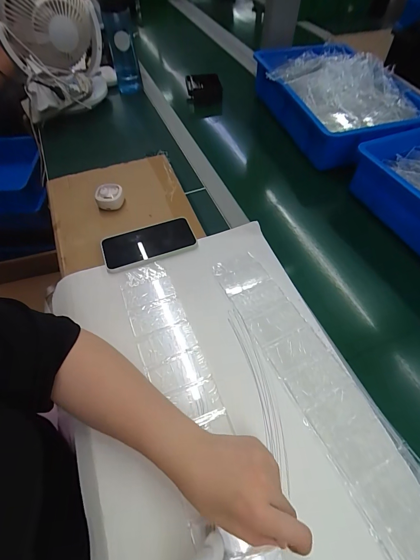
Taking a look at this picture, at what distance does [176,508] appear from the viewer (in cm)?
31.7

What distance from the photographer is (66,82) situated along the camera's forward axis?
0.785 meters

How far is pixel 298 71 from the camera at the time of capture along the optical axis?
74.5 centimetres

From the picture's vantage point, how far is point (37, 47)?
800mm

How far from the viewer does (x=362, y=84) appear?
0.668 m

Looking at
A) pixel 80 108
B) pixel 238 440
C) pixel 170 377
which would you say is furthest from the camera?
pixel 80 108

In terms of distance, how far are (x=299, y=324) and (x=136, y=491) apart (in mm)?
294

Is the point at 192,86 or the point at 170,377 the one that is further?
the point at 192,86

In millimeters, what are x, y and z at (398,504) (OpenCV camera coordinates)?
(203, 242, 320)

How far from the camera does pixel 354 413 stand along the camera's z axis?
1.221 ft

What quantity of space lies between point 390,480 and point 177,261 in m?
0.399

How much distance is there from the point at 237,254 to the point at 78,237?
301mm

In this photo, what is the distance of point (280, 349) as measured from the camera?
0.419 metres

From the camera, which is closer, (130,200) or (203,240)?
(203,240)

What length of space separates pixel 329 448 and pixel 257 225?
1.164ft

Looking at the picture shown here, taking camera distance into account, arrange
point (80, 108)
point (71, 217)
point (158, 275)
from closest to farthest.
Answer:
1. point (158, 275)
2. point (71, 217)
3. point (80, 108)

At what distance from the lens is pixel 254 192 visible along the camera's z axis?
1.581m

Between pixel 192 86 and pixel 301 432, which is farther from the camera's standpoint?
pixel 192 86

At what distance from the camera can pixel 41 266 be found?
3.508ft

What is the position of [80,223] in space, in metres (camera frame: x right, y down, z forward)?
(-0.252, -0.111, 0.579)

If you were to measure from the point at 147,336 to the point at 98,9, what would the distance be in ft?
5.254

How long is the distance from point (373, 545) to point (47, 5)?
1263mm

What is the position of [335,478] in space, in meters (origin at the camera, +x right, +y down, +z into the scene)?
(0.143, 0.226, 0.338)
